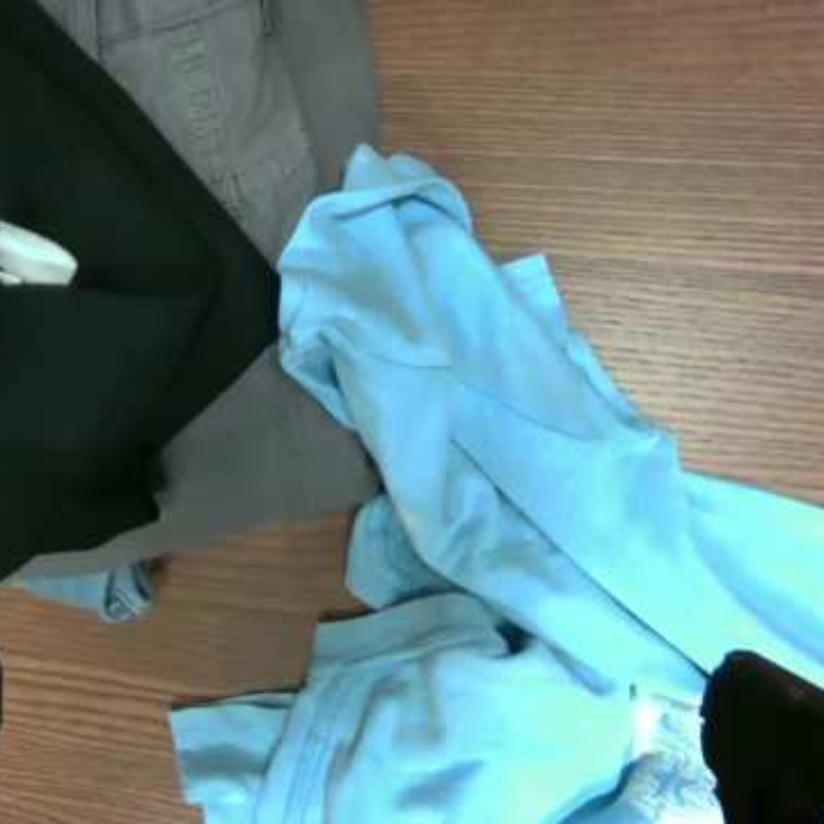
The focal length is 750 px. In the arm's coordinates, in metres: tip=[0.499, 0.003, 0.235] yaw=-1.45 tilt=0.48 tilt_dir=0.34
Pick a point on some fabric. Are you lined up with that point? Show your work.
Fabric: pixel (658, 568)
Spot straight below the gripper: (409, 505)
Gap right in the picture: about 0.098 m
Gap up in the picture: about -0.025 m
Picture right, in the arm's axes = (cos(yaw), sin(yaw)) = (cos(-1.45), sin(-1.45)) = (0.121, -0.993)
Picture up, in the arm's axes = (-sin(yaw), cos(yaw)) = (0.993, 0.121)
Move = gap right * picture right + gap up * picture up = 0.098 * (0.121, -0.993) + (-0.025) * (0.993, 0.121) = (-0.013, -0.100) m
Target = tip + move = (0.499, 0.003) + (-0.013, -0.100) = (0.486, -0.097) m
Distance to move = sqrt((-0.013)^2 + (-0.100)^2) = 0.101 m
Lined up (within 0.02 m)? 0.101 >= 0.02, so no
